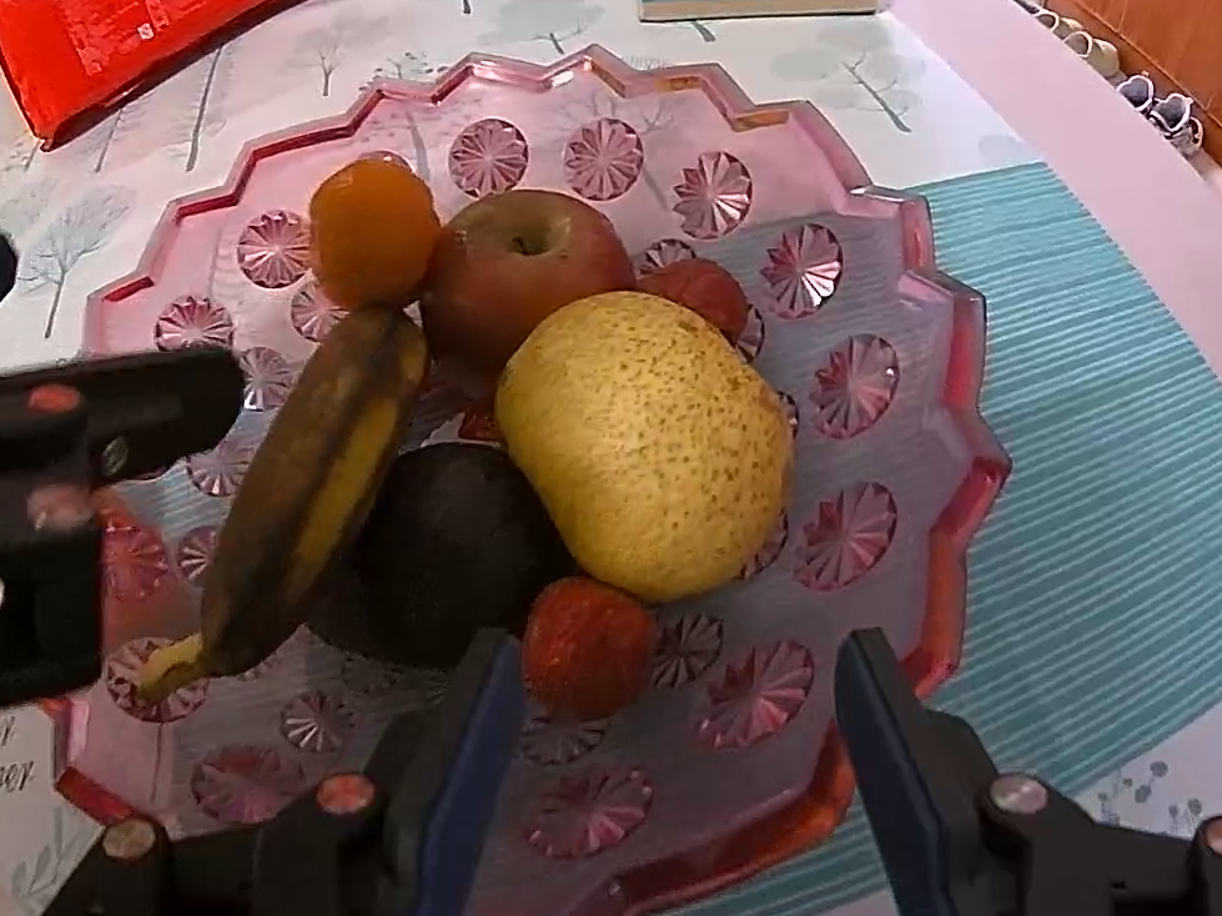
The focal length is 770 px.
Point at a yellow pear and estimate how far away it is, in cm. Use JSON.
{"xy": [650, 441], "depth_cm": 15.4}
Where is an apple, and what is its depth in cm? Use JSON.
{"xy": [519, 255], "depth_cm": 20.4}
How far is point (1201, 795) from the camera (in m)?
0.169
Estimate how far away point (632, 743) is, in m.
0.163
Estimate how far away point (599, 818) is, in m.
0.142
